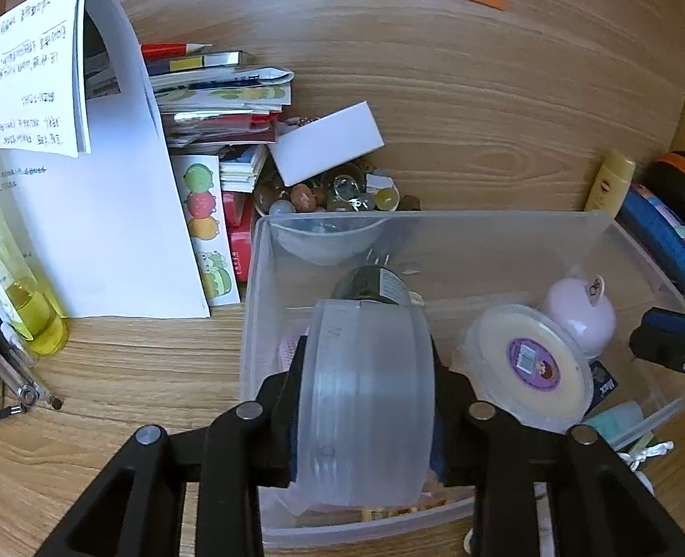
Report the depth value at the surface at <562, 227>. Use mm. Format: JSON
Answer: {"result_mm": 214}
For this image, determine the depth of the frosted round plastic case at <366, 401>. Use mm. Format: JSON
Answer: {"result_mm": 77}
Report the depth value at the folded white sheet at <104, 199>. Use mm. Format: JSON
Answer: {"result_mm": 160}
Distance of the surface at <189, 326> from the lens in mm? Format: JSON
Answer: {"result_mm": 223}
